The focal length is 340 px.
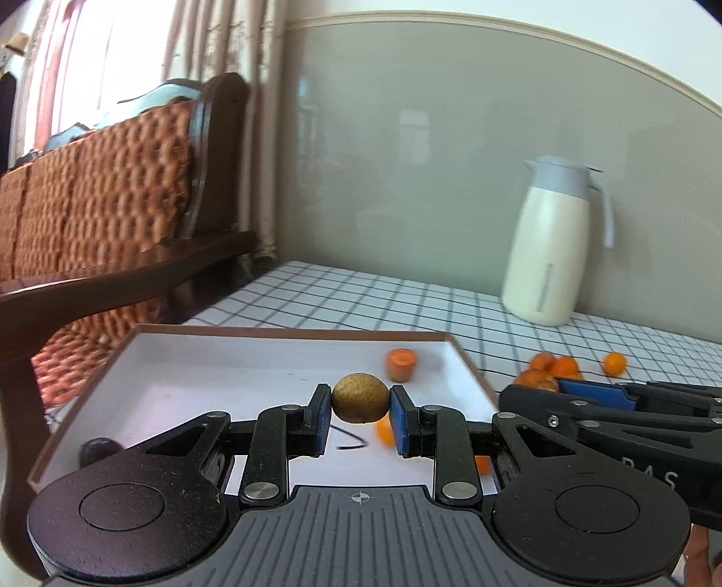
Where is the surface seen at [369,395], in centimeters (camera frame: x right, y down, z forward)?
(0.4, 3.4, 13.3)

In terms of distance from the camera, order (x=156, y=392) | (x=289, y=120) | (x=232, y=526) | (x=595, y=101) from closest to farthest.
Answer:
(x=232, y=526)
(x=156, y=392)
(x=595, y=101)
(x=289, y=120)

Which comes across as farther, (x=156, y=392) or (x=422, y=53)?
(x=422, y=53)

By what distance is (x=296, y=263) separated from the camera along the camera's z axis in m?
0.681

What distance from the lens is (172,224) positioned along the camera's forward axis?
52.9 cm

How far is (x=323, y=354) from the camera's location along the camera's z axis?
328 millimetres

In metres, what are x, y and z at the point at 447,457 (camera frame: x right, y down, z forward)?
(0.021, 0.035, 0.073)

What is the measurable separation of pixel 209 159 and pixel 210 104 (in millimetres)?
108

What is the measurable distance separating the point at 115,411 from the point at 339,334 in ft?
0.740

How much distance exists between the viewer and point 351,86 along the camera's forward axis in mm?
567

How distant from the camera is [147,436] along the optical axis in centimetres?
22.1

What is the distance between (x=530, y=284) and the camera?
482 millimetres

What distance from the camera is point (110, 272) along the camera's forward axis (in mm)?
331

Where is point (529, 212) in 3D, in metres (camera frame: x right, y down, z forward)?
(0.267, -0.155, 0.469)

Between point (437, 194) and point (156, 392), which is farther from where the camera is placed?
point (437, 194)

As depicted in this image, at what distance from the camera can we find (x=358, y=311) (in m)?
0.489

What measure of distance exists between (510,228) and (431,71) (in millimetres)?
344

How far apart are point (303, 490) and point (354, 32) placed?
2.502ft

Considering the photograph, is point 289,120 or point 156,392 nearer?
point 156,392

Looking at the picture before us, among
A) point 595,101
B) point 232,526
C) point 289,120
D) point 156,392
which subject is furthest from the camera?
point 289,120

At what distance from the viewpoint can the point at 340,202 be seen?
2.170ft

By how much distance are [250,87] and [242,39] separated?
5.14 inches

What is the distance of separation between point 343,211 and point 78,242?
0.663 meters
